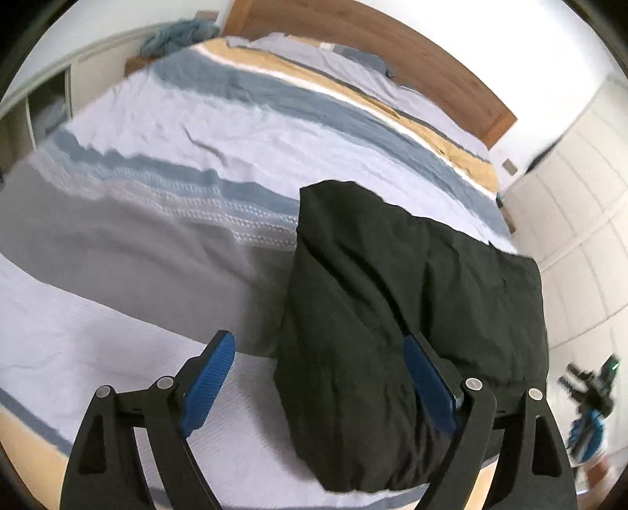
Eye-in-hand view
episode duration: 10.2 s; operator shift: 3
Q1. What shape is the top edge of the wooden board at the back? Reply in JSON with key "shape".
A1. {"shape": "curved"}

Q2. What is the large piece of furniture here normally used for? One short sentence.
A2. It is normally used for sleeping.

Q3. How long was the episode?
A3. 10.2 s

Q4. how far behind the point at (x=420, y=215), depth-wise, is the point at (x=470, y=110) in meters?
A4. 0.503

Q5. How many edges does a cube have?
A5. 12 edges

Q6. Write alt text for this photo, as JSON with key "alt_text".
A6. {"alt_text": "A gripper with blue pads reaches toward dark fabric lying on a striped cover."}

Q7. What is the distance between the camera and the point at (x=217, y=169) in meters?
A7. 0.369

Q8. depth check: the point at (x=164, y=311) vs the bed cover at (x=196, y=243), which is farther
A8. bed cover at (x=196, y=243)

